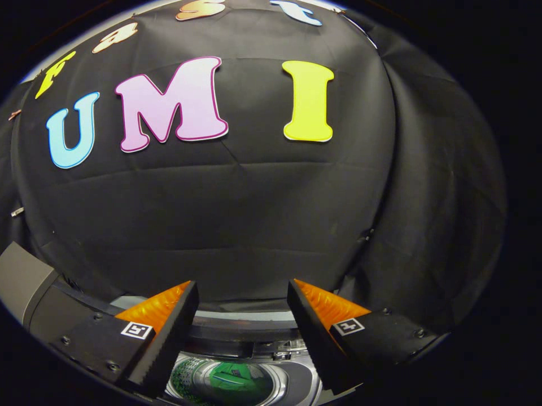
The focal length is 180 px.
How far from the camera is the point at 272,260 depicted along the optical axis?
725mm

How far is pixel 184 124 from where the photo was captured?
45.3cm

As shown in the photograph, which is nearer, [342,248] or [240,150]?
[240,150]

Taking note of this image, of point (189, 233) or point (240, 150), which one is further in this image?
point (189, 233)

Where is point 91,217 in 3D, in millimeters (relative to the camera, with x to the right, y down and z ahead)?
(-782, 68, 497)

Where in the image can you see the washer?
(238, 332)

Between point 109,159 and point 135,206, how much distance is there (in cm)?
23.2

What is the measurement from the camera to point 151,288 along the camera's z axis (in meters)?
0.729

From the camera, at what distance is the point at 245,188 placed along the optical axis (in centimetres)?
58.0

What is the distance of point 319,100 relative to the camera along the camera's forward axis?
1.573 ft

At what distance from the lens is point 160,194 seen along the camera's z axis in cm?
53.6

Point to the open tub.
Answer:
(272, 378)

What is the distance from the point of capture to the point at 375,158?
23.25 inches

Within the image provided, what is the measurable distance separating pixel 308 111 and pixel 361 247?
0.701 m

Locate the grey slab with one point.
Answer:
(21, 279)

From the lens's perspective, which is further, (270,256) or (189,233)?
(270,256)

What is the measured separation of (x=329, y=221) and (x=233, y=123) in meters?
0.523

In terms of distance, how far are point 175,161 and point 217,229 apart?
0.311m

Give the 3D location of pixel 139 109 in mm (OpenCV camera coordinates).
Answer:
(-403, -355, 388)

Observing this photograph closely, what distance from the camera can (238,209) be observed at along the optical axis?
60.8 cm
